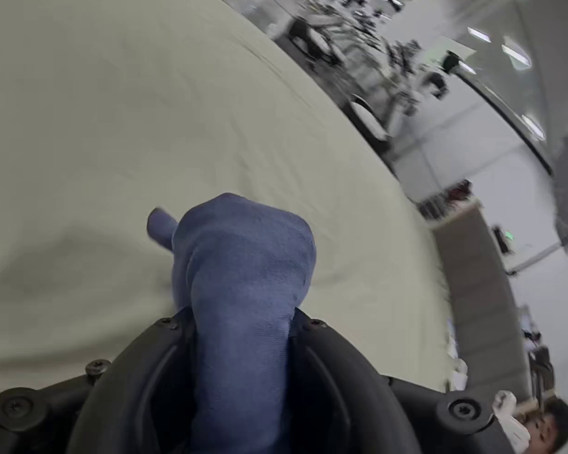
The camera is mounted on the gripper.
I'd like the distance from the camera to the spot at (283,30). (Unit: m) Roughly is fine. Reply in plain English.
Seen from the camera, the spot at (283,30) lies at a depth of 3.4 meters.

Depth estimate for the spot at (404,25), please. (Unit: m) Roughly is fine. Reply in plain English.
From the lens, the spot at (404,25) is about 4.3 meters away.

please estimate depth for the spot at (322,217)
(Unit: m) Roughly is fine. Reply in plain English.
From the viewpoint of this photo, the spot at (322,217) is 0.5 meters away.

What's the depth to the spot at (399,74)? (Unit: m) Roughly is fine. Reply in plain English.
The scene depth at the spot at (399,74) is 2.2 meters.

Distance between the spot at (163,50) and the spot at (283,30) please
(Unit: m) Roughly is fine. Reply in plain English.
The estimated distance from the spot at (283,30) to the spot at (163,50) is 4.2 meters.

